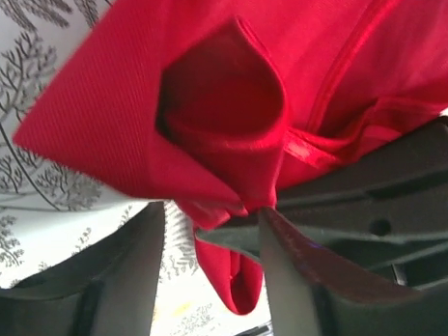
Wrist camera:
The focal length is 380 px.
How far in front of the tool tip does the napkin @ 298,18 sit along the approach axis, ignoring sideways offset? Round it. 4 centimetres
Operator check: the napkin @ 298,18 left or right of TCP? right
